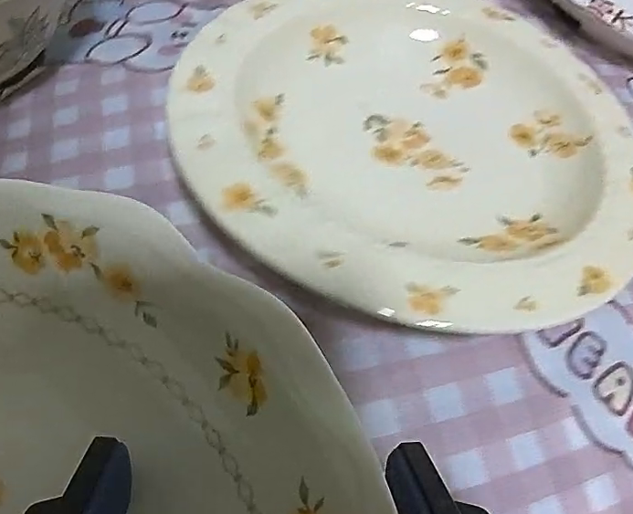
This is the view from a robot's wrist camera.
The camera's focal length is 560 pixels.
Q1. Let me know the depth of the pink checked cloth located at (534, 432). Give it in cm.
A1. 17.9

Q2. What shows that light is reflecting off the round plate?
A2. Small bright white highlights shine on its glossy surface and rim.

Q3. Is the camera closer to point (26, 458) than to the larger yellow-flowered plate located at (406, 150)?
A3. Yes

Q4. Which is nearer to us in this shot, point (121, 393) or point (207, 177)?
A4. point (121, 393)

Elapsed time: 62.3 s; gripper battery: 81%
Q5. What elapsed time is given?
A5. 62.3 s

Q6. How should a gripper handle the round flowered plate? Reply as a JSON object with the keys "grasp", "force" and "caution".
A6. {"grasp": "pinch the rim", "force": "gentle but firm", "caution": "the glossy surface may be slippery and the plate could chip if knocked"}

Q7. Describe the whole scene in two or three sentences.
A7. Two cream plates decorated with yellow flowers sit on a pink and white checked cloth with cartoon-style prints. One plate is round, while the nearer one has a wavy edge and is only partly in view. Dark gripper tips show at the bottom, and parts of other dishes appear at the top corners.

